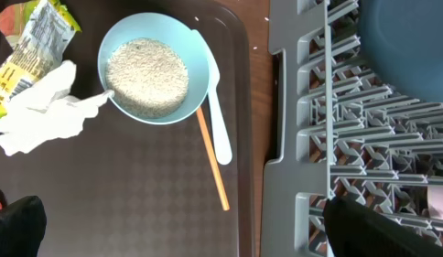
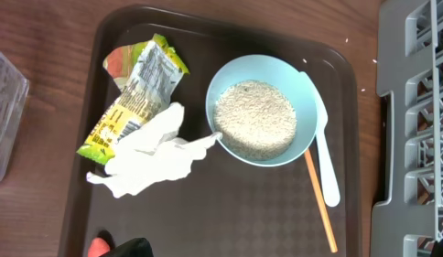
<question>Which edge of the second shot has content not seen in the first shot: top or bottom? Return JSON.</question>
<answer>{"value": "top"}</answer>
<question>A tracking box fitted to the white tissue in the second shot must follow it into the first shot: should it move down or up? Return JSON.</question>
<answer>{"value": "up"}</answer>
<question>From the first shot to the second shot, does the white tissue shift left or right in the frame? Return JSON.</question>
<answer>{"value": "right"}</answer>
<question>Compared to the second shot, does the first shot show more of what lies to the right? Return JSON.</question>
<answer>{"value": "yes"}</answer>
